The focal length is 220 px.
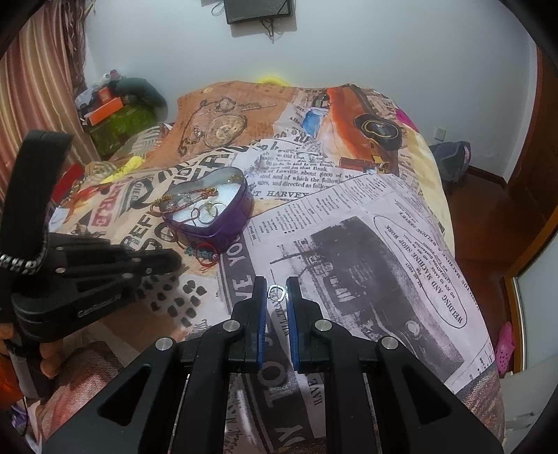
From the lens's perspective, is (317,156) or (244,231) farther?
(317,156)

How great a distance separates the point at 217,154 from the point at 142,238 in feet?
0.552

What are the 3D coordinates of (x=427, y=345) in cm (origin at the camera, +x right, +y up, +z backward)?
(10.6, -7.8, -10.2)

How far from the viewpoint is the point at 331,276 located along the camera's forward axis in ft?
0.527

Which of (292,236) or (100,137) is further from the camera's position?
(100,137)

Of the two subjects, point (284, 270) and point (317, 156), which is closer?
point (284, 270)

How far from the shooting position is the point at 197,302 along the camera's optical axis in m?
0.159

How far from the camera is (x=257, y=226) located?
214 mm

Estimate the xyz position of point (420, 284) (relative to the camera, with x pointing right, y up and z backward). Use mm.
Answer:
(118, -42, -138)

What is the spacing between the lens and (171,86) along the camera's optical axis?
1256 millimetres

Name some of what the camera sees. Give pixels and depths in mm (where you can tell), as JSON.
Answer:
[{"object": "small silver ring", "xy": [276, 292]}, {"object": "wooden floor", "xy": [488, 224]}, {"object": "curtain", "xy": [35, 87]}, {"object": "bedspread", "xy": [349, 244], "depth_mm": 179}, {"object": "purple heart-shaped tin", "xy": [230, 227], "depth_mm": 196}]

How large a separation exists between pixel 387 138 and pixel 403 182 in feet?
1.016

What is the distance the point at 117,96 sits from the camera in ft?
3.325

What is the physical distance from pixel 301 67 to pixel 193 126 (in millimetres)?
958

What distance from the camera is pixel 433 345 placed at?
101 mm

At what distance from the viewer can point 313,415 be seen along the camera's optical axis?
8.6 cm

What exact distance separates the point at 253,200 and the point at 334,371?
202 mm

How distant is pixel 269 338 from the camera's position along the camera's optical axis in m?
0.127
